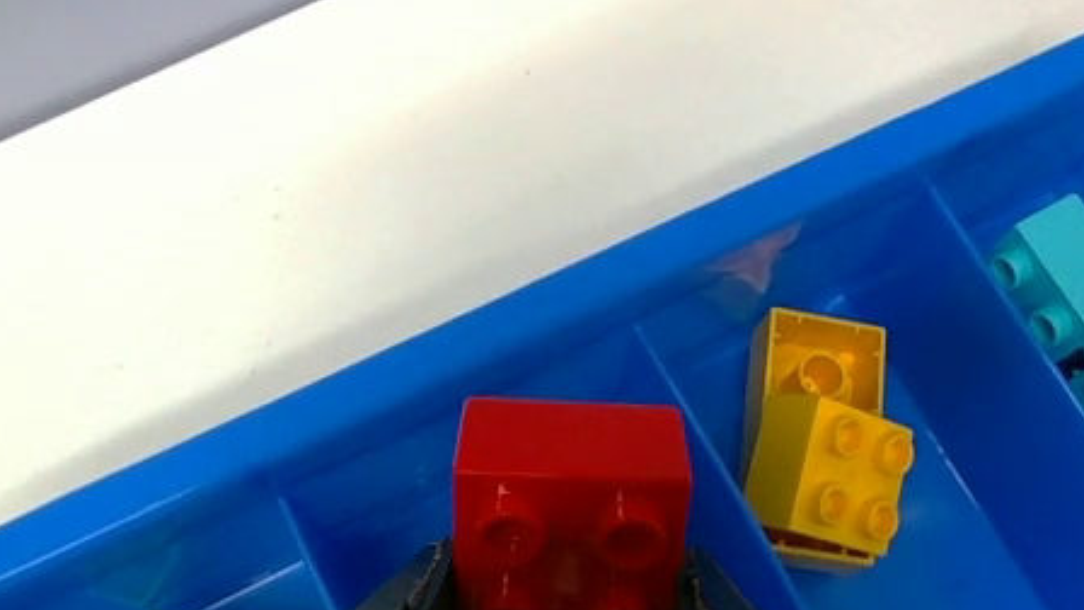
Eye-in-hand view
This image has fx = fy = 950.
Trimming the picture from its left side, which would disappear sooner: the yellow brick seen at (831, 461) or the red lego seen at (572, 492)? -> the red lego
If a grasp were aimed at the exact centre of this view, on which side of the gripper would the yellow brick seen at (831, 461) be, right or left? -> right
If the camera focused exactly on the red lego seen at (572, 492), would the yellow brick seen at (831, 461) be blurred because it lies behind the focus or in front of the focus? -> behind the focus
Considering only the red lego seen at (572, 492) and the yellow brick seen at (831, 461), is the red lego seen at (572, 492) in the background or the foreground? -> the foreground
